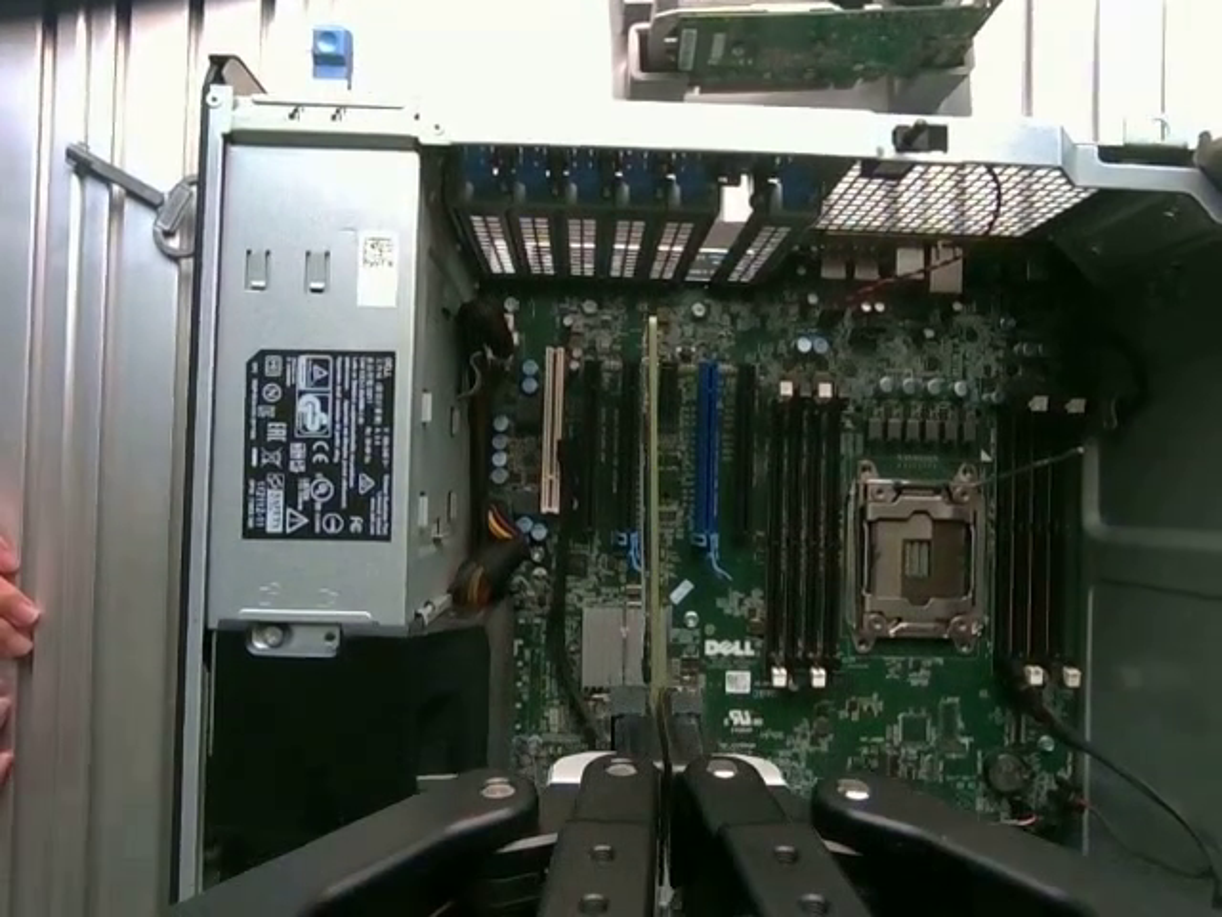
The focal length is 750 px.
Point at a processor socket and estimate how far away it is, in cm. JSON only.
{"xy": [919, 568], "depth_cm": 40.2}
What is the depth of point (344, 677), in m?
0.251
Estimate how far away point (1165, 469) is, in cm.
35.7
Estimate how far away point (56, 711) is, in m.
0.401
